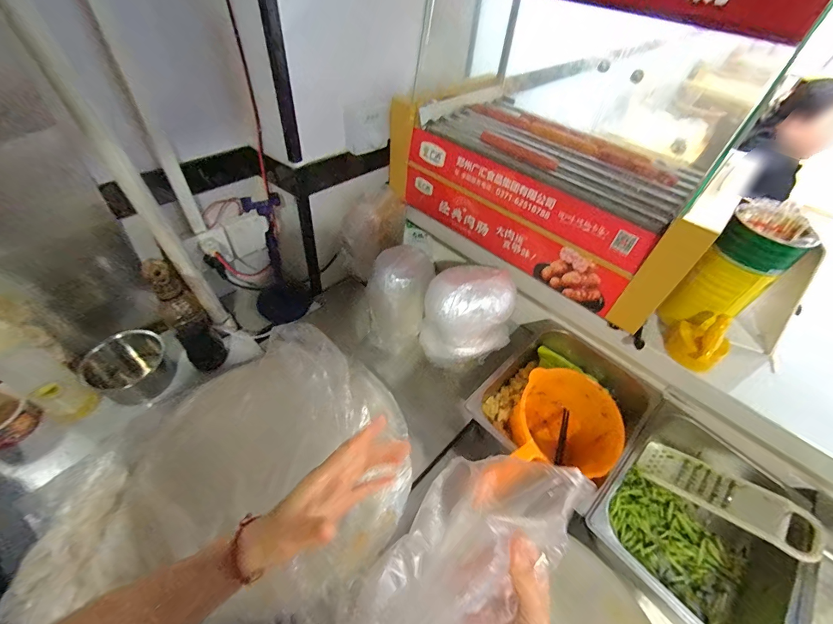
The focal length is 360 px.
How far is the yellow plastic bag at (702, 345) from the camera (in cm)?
55.4
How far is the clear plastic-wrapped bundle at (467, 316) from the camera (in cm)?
69.5
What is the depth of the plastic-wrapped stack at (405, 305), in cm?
75.4
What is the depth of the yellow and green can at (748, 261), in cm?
55.1
